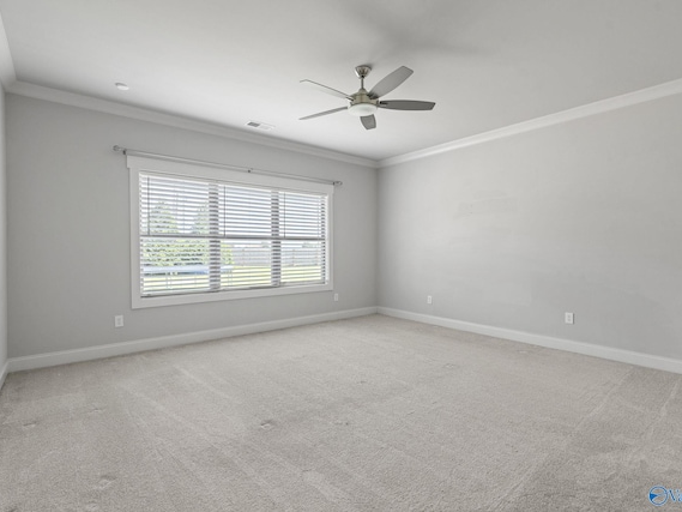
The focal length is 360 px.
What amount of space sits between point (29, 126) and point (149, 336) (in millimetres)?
2343

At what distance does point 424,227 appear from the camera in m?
5.55

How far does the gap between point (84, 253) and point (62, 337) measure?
842mm

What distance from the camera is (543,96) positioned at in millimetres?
3547

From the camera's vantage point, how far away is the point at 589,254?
3872 mm

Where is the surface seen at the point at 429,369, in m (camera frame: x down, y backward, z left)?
(1.08, -3.42, -0.84)

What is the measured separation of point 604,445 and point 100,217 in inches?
180

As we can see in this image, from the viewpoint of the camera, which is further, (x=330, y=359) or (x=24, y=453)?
(x=330, y=359)

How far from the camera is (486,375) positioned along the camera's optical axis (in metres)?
3.26

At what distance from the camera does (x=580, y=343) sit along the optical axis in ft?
12.9

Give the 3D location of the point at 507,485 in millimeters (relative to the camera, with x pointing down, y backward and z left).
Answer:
(1101, -1742, -802)

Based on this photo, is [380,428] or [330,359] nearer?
[380,428]

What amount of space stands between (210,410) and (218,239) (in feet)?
8.08

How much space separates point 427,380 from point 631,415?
1.40 metres

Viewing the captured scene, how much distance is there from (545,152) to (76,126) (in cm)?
504

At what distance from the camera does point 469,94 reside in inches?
137

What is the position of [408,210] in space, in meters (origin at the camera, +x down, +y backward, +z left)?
(-0.73, -5.80, -1.08)

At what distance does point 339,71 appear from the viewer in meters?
3.04

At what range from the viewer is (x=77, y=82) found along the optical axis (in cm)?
325

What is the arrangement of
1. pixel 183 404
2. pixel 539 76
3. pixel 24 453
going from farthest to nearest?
pixel 539 76 > pixel 183 404 > pixel 24 453

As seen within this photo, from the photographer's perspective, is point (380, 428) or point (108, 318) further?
point (108, 318)

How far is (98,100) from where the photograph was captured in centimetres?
364

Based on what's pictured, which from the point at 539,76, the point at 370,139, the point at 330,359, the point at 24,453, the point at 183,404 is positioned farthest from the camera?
the point at 370,139
